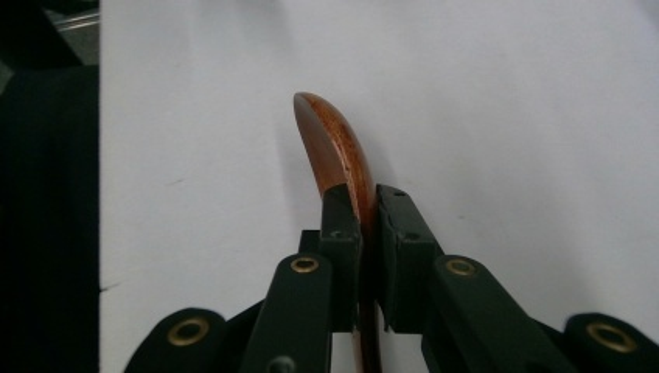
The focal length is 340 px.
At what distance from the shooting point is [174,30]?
0.160 meters

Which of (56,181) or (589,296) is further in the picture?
(56,181)

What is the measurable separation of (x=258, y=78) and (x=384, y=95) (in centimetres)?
5.5

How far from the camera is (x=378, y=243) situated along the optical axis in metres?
0.086

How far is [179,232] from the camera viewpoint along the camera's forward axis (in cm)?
12.5

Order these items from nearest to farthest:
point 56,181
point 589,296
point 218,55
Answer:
point 589,296 → point 218,55 → point 56,181

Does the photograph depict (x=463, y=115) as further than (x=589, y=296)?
Yes

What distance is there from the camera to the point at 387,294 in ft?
0.253

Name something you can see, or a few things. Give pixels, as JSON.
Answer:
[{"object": "brown wooden spoon", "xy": [334, 146]}]

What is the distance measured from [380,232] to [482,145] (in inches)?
2.69

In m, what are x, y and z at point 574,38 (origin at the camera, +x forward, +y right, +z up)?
(0.142, 0.104, 0.063)

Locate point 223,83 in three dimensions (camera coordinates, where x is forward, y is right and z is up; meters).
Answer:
(0.147, -0.046, 0.045)

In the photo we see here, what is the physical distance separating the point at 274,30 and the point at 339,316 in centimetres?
13.3

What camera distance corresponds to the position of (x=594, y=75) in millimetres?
135

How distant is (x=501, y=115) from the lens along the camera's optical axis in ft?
0.434

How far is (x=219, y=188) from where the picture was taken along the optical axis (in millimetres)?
130

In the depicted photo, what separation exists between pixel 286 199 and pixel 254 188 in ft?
0.045

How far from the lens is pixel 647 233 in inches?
4.46
